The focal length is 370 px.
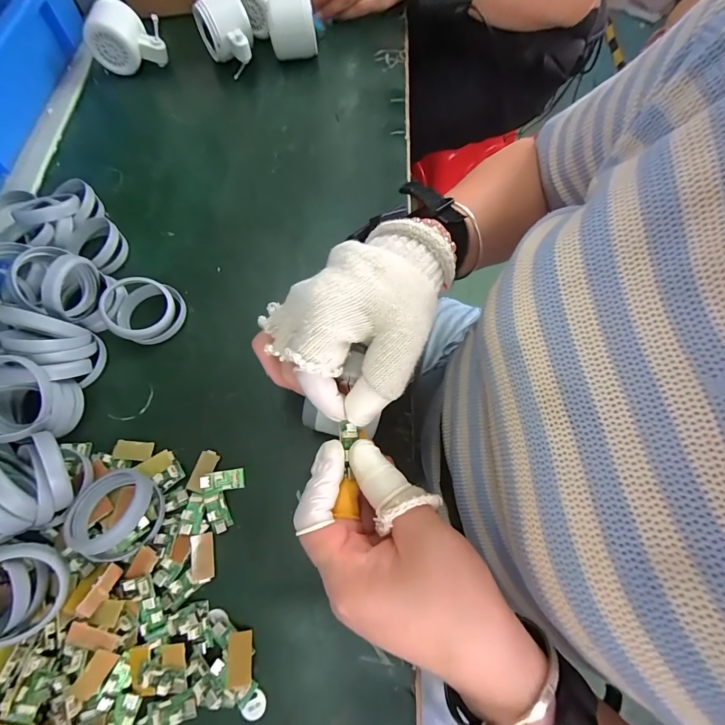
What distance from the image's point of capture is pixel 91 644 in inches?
9.77

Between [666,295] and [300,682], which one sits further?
[300,682]

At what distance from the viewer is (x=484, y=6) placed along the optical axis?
1.682 feet

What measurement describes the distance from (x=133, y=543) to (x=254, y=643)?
0.376ft

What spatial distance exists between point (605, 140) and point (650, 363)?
157mm

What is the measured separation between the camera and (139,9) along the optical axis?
542mm

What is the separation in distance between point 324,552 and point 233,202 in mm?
371

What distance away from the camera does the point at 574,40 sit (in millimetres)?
734

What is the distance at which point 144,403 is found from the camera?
0.32 meters

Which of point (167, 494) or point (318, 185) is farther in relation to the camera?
point (318, 185)

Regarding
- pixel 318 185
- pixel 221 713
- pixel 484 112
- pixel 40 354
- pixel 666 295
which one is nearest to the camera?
pixel 666 295

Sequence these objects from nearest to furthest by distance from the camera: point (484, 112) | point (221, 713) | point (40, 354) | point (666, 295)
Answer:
point (666, 295)
point (221, 713)
point (40, 354)
point (484, 112)

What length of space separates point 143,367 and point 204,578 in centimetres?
19.0

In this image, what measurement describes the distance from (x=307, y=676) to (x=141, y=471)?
193mm

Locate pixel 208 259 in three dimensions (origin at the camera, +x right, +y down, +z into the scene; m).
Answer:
(-0.157, -0.105, 0.378)

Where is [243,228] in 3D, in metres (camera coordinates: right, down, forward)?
(-0.127, -0.143, 0.394)

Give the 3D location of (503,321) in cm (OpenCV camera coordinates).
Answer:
(8.2, -2.4, 21.7)

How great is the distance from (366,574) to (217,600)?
158 mm

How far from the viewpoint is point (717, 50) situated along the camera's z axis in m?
0.16

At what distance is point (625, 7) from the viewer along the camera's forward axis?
1889 mm

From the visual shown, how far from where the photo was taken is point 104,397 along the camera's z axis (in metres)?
0.33

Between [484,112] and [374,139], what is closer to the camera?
[374,139]

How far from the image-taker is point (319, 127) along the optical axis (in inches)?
17.20
